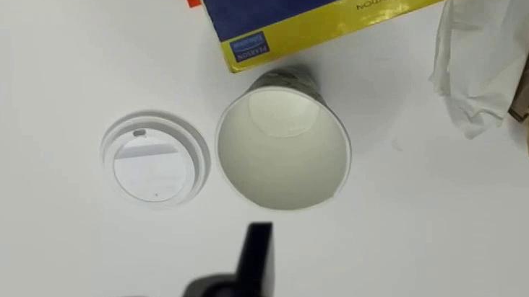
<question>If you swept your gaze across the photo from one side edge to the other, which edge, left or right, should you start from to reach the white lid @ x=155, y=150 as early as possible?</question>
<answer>left</answer>
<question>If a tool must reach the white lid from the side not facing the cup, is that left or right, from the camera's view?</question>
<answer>left</answer>
